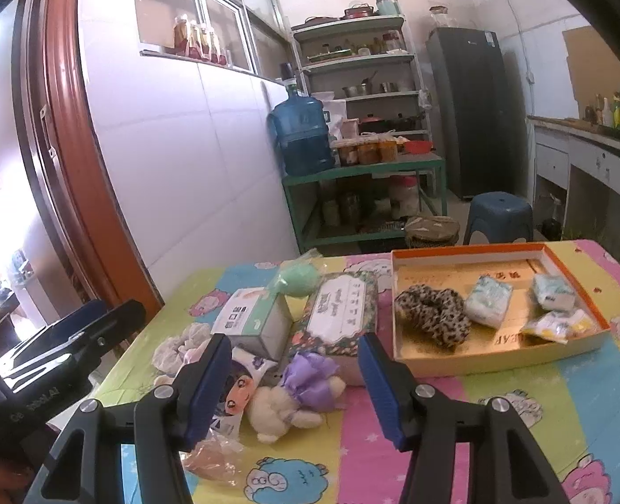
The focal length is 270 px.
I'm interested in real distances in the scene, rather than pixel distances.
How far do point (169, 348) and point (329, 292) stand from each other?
0.249 meters

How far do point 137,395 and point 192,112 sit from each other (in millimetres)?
703

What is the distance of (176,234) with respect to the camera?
22.66 inches

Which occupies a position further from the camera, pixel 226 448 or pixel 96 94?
pixel 96 94

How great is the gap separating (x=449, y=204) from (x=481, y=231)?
1.106 meters

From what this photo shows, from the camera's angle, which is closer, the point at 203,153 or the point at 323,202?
the point at 203,153

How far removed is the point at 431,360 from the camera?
0.739ft

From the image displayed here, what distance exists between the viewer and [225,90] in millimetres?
820

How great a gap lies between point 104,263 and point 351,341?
1.419ft

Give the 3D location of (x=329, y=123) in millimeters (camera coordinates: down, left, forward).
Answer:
(-789, -128, 1528)

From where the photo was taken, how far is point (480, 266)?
38.2 cm

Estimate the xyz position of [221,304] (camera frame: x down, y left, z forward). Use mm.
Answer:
(92, 154, 450)

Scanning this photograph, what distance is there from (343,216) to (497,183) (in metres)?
1.402

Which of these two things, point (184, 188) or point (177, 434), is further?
point (184, 188)

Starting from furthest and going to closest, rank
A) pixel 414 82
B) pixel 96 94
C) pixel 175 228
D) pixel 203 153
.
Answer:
pixel 414 82
pixel 203 153
pixel 175 228
pixel 96 94

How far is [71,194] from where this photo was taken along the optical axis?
1.047 feet

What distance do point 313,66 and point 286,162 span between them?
4.015 ft

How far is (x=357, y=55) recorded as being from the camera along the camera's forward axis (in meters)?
1.809

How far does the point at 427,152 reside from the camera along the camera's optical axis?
1305 mm

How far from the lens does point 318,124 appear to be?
122.1 centimetres

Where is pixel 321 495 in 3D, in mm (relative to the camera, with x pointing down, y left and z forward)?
(200, -13, 156)

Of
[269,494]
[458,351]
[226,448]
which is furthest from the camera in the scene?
[458,351]

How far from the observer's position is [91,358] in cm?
9.2
